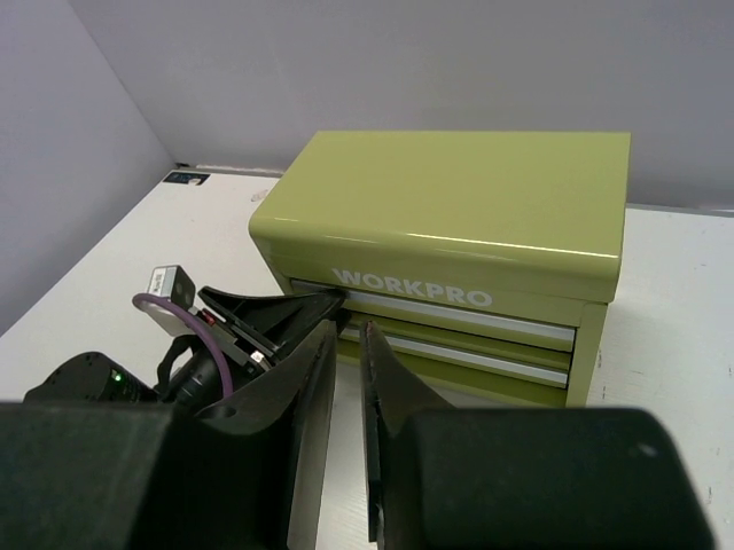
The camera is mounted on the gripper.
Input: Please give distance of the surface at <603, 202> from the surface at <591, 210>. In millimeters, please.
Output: The real-world distance between the surface at <603, 202> and the surface at <591, 210> is approximately 11 millimetres.
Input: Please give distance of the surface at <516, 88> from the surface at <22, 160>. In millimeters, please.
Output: The real-world distance between the surface at <516, 88> and the surface at <22, 160> is approximately 760 millimetres.
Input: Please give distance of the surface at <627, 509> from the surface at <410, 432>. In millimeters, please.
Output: The real-world distance between the surface at <627, 509> and the surface at <410, 432> is approximately 16 millimetres.
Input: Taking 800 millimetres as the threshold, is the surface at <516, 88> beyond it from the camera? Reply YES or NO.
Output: NO
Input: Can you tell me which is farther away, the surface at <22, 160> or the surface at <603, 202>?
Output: From the camera's viewpoint, the farther of the surface at <22, 160> and the surface at <603, 202> is the surface at <22, 160>.
